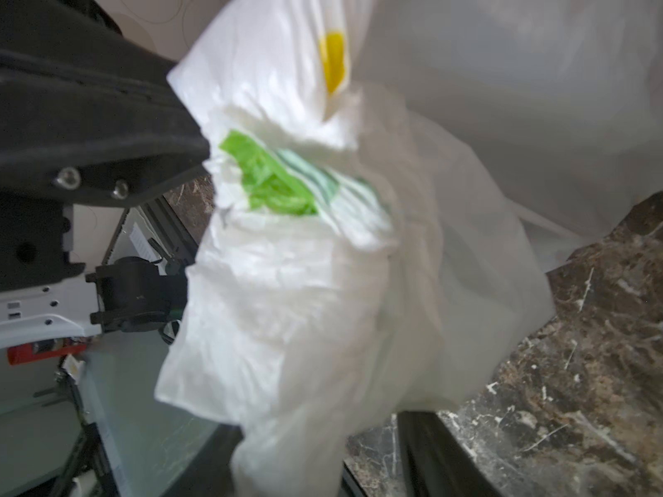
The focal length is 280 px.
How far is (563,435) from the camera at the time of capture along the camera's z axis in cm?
23.7

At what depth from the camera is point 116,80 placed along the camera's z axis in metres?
0.068

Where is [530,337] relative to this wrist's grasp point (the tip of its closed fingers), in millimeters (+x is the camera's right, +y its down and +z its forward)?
(178, 24, 154)

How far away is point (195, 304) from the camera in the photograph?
0.068 meters

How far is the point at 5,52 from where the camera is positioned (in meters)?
0.061

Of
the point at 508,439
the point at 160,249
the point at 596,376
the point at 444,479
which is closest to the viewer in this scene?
the point at 444,479

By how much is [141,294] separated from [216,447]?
1.200 feet

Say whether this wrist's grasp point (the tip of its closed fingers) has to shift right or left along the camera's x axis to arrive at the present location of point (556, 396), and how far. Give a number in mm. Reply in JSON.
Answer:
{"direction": "right", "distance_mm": 194}

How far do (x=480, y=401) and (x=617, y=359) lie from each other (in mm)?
111

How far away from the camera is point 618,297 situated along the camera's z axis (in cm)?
22.4

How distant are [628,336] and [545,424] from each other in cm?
9.5

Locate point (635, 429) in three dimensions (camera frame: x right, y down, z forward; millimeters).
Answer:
(236, 131, 216)

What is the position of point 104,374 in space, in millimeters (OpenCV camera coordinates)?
(-524, 270, 639)

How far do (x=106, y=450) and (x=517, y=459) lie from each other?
802 mm

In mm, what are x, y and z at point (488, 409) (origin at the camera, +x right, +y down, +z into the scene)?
(149, 142, 265)

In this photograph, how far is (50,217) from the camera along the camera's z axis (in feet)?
0.346

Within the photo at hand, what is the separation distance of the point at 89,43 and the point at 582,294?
32.8 cm

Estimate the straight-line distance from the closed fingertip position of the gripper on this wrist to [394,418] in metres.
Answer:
0.256

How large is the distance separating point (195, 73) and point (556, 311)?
11.88 inches

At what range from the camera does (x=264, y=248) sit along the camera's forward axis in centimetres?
6.3

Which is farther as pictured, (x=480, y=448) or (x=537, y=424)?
(x=480, y=448)

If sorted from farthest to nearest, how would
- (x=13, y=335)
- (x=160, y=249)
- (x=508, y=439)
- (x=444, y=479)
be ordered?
1. (x=160, y=249)
2. (x=13, y=335)
3. (x=508, y=439)
4. (x=444, y=479)

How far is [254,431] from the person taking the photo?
6.0cm

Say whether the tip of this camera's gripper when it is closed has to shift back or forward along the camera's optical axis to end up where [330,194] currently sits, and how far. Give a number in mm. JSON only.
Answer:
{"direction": "back", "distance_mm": 39}

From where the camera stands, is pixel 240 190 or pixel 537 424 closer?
pixel 240 190

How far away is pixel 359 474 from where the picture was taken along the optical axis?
0.324 metres

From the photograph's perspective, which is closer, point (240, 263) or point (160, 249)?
point (240, 263)
